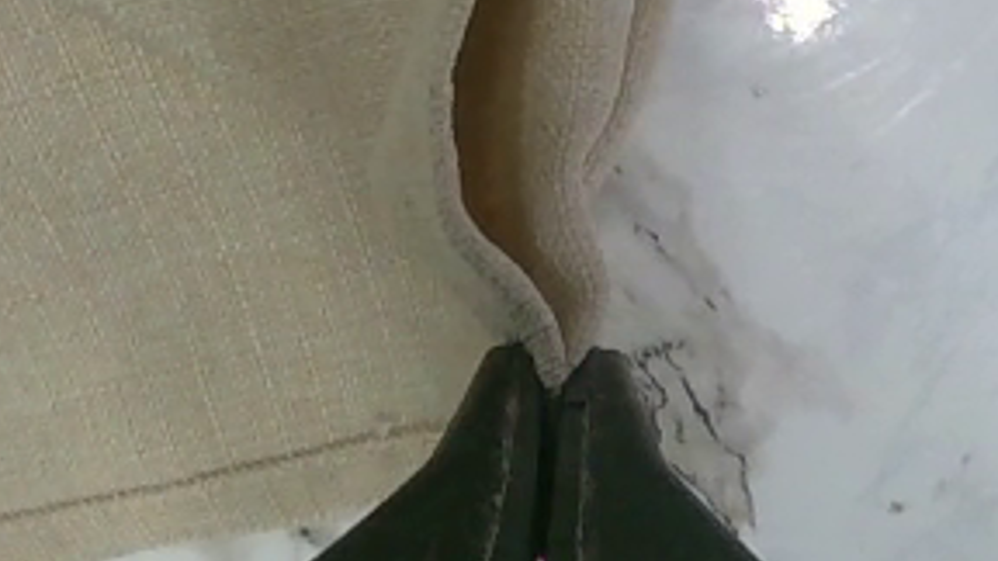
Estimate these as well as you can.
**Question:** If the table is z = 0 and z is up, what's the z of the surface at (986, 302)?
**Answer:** 0.0 inches.

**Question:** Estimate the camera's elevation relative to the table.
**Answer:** 6.3 inches.

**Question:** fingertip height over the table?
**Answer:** 1.5 inches.

